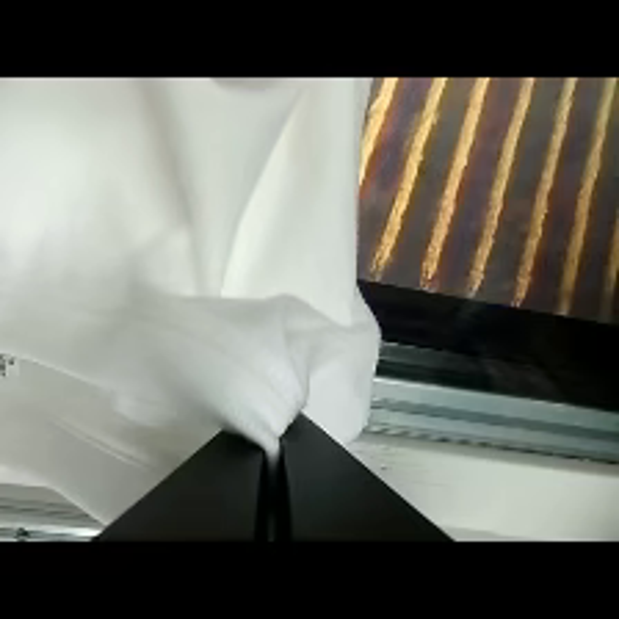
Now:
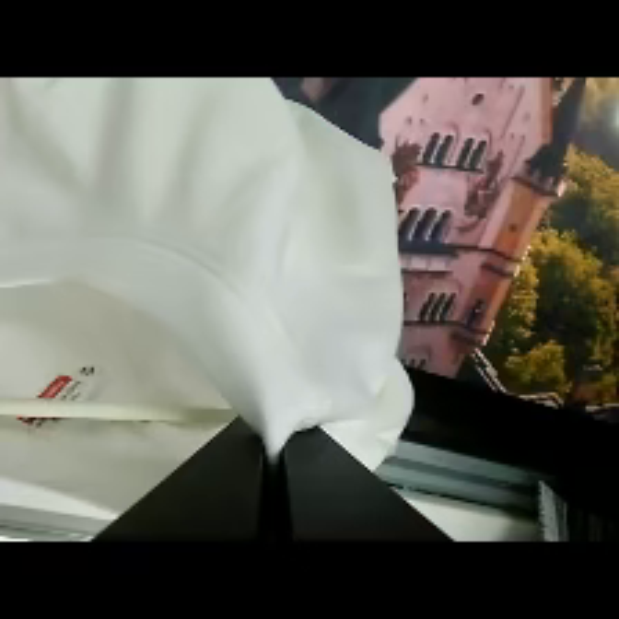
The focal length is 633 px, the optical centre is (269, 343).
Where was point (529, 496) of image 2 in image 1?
out of view
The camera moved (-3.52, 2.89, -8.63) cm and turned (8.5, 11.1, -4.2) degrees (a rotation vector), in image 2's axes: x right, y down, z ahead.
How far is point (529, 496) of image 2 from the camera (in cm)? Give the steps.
In image 1: out of view, so can't triangulate
Depth by eye ~ 55.2 cm
